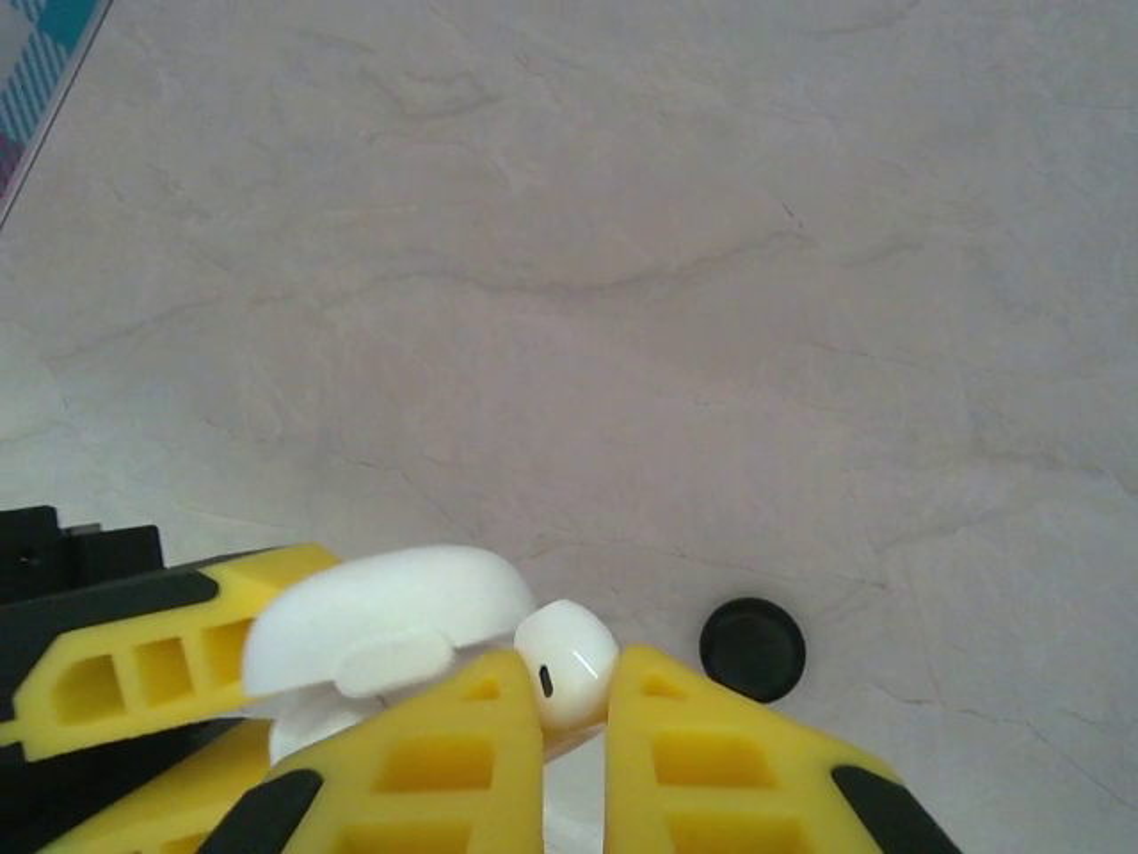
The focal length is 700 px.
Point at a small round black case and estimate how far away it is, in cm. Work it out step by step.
Pixel: (753, 648)
Edge pixels: (707, 623), (802, 671)
Apparent size = sqrt((802 - 707)^2 + (671 - 623)^2) = 106 px
Physical size: about 4.8 cm
Distance from the camera = focal length * physical size / apparent size = 700 * 4.8 / 106 = 31.7 cm
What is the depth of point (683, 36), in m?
0.41
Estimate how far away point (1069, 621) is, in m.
0.32
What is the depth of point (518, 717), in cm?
7.2
